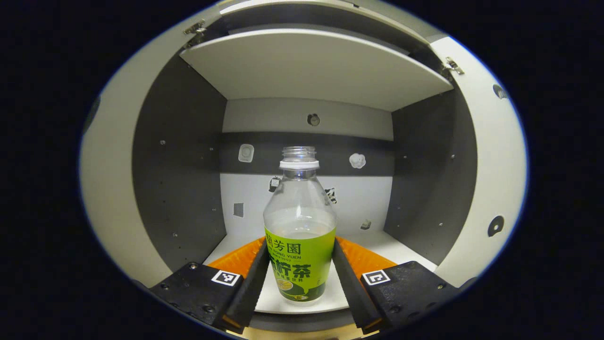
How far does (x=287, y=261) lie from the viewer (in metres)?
0.102

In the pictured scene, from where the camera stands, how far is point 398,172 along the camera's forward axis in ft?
1.202

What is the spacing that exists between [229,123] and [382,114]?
43.8 cm

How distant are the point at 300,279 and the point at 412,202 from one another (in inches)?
13.62

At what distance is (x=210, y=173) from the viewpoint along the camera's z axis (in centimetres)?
29.8

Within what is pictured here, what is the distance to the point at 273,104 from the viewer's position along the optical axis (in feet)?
1.146

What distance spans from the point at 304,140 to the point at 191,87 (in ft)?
0.946

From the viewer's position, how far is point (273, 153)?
1.172ft

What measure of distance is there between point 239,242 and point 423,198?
481mm

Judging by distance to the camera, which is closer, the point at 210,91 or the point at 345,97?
the point at 210,91

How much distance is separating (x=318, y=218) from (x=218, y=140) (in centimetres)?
33.5

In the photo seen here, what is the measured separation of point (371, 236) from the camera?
1.267 feet

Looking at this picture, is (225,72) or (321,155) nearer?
(225,72)

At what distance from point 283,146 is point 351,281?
33.4 cm

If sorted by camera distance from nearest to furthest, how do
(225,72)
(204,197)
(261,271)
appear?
(261,271) → (225,72) → (204,197)

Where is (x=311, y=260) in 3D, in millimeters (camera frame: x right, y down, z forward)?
(8, 81, 102)

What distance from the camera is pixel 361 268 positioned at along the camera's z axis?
0.260 ft

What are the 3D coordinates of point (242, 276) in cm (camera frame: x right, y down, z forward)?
(-3.8, 7.6, 6.9)

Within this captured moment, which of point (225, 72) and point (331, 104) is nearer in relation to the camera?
point (225, 72)

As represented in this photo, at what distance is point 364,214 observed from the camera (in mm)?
392

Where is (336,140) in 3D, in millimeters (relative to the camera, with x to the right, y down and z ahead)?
(89, -94, 369)

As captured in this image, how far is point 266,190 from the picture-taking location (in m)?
0.362

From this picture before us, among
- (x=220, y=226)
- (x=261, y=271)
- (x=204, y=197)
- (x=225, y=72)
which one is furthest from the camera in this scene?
(x=220, y=226)
